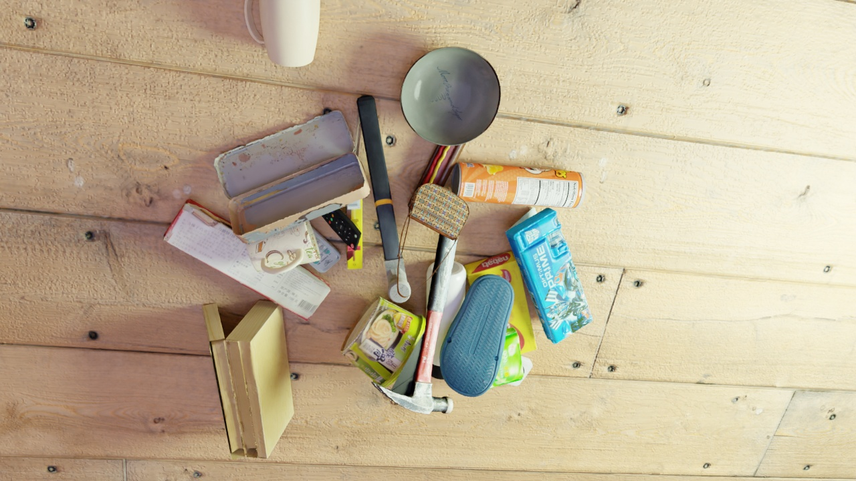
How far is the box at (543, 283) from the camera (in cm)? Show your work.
Edge pixels: (528, 217), (573, 332)
Real size across the view ≈ 21.9 cm
Apparent size = √((573 − 528)² + (332 − 217)²) = 123 px
Focal length ≈ 610 px
Depth = focal length × real size / apparent size = 610 × 21.9 / 123 = 108.6 cm
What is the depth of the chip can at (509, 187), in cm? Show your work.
Edge pixels: (451, 180), (584, 190)
Real size across the view ≈ 21.9 cm
Apparent size = √((584 − 451)² + (190 − 180)²) = 133 px
Depth = focal length × real size / apparent size = 610 × 21.9 / 133 = 100.4 cm
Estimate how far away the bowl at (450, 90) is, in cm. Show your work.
Edge pixels: (400, 96), (500, 96)
Real size across the view ≈ 15.3 cm
Apparent size = 500 − 400 = 100 px
Depth = focal length × real size / apparent size = 610 × 15.3 / 100 = 93.3 cm
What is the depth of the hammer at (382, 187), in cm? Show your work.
Edge pixels: (367, 95), (401, 303)
Real size across the view ≈ 33.1 cm
Apparent size = √((401 − 367)² + (303 − 95)²) = 211 px
Depth = focal length × real size / apparent size = 610 × 33.1 / 211 = 95.7 cm
